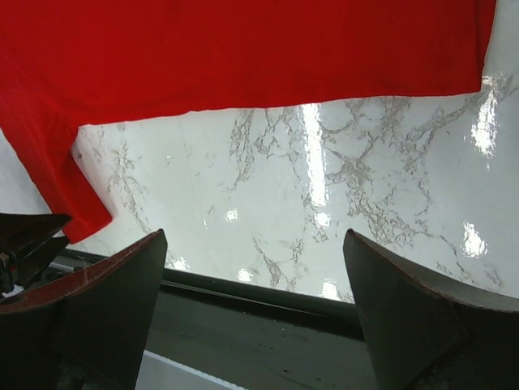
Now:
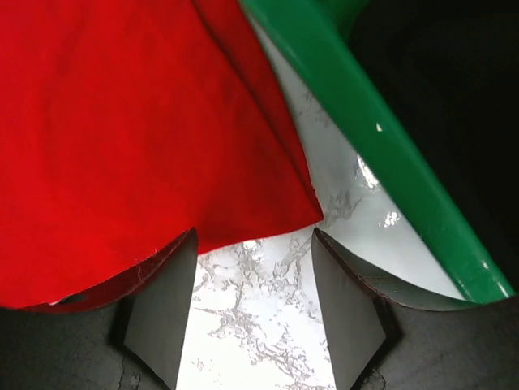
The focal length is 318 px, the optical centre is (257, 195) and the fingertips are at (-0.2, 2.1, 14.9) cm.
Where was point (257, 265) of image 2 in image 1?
[397, 124]
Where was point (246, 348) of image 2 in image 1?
[351, 199]
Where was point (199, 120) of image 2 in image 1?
out of view
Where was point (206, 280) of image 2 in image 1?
[348, 126]
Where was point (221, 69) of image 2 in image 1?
out of view
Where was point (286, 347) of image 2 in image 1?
[384, 208]
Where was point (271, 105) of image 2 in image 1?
out of view
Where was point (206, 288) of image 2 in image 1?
[344, 133]
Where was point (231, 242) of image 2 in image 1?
[388, 94]
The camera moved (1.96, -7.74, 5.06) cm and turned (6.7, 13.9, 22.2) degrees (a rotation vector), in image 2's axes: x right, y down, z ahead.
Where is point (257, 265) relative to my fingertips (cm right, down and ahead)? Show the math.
Same point in image 1: (397, 124)
Lens distortion: small
Corrected for the turn = (397, 124) rotated by (-6.7, -13.9, -22.2) degrees = (285, 135)
Disparity in y = 135 − 265 = -130 px
Pixels from centre = 135 − 195 = -60 px
Depth = (focal length × move down − pixels from centre × move ahead) ÷ disparity = (318 × (-7.74) − (-60) × 5.06) ÷ (-130) = (-2461.32 − (-303.6)) ÷ (-130) = -2157.72 ÷ (-130) = 16.6 cm
Right of the camera = (x − centre x) × depth ÷ focal length = (257 − 257) × 16.6 ÷ 318 = 0.0 cm
Down from the camera = (y − centre y) × depth ÷ focal length = (265 − 195) × 16.6 ÷ 318 = 3.7 cm
From the fingertips = (right, down, depth) − fingertips = (0.0, 3.7, 16.6) − (-0.2, 2.1, 14.9) = (0.2, 1.6, 1.7) cm
Would closing now pinch that exact spot? no
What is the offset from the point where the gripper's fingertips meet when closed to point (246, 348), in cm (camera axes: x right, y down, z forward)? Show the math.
Same point in image 1: (351, 199)
Lens distortion: small
Corrected for the turn = (351, 199) rotated by (-6.7, -13.9, -22.2) degrees = (275, 215)
Disparity in y = 215 − 348 = -133 px
Pixels from centre = 215 − 195 = 20 px
Depth = (focal length × move down − pixels from centre × move ahead) ÷ disparity = (318 × (-7.74) − 20 × 5.06) ÷ (-133) = (-2461.32 − 101.2) ÷ (-133) = -2562.52 ÷ (-133) = 19.3 cm
Right of the camera = (x − centre x) × depth ÷ focal length = (246 − 257) × 19.3 ÷ 318 = -0.7 cm
Down from the camera = (y − centre y) × depth ÷ focal length = (348 − 195) × 19.3 ÷ 318 = 9.3 cm
From the fingertips = (right, down, depth) − fingertips = (-0.7, 9.3, 19.3) − (-0.2, 2.1, 14.9) = (-0.5, 7.2, 4.4) cm
Would closing now pinch that exact spot? no
